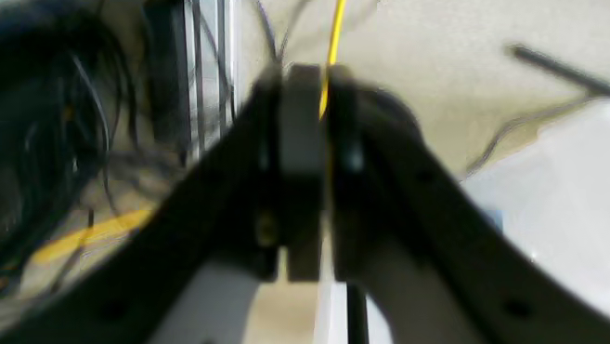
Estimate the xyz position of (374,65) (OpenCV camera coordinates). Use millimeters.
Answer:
(92, -142, 663)

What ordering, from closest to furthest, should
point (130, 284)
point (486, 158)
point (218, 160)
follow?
1. point (130, 284)
2. point (218, 160)
3. point (486, 158)

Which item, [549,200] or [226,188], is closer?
[226,188]

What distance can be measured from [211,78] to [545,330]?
642mm

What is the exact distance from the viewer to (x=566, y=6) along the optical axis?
60.9 centimetres

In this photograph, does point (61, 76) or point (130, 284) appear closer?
point (130, 284)

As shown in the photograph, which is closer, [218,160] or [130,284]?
[130,284]

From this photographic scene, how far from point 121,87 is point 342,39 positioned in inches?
12.17

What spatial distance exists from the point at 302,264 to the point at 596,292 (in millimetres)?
477

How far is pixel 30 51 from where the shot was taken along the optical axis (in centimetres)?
59.5

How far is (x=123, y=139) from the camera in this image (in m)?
0.735

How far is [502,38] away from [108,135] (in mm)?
551

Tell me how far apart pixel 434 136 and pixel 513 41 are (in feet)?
0.542

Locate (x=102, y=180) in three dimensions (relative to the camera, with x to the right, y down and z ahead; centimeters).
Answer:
(-29.4, 1.1, 75.3)

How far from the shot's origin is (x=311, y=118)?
9.7 cm

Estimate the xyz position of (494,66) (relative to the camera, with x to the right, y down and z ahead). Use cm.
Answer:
(25.0, -14.0, 65.6)

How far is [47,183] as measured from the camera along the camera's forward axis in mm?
638

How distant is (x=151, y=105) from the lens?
0.694m

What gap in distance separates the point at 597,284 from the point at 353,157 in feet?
1.597

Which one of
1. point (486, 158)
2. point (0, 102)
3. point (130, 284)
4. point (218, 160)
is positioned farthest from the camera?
point (486, 158)

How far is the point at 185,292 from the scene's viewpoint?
0.064 meters

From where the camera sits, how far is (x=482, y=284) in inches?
2.47

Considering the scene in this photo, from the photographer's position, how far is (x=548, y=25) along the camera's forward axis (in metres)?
0.624
